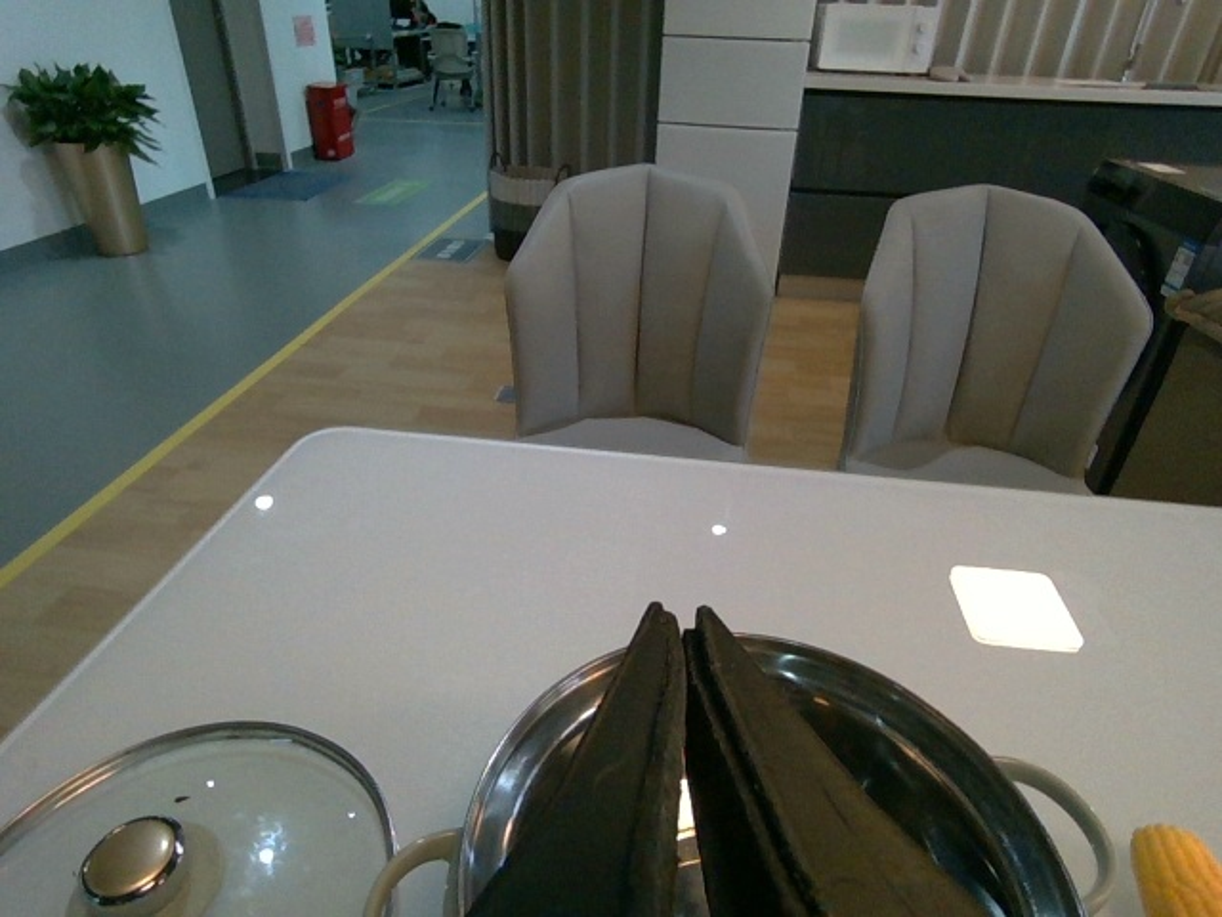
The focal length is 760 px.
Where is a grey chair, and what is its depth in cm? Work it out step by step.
Location: (638, 314)
Edges: (507, 296), (767, 320)
Size in the image = √((767 − 507)² + (320 − 296)²) = 261 px
Physical size ≈ 45.4 cm
Depth = focal length × physical size / size in the image = 760 × 45.4 / 261 = 132.2 cm
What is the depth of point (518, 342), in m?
1.39
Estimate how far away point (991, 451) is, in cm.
140.9
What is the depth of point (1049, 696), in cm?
55.9
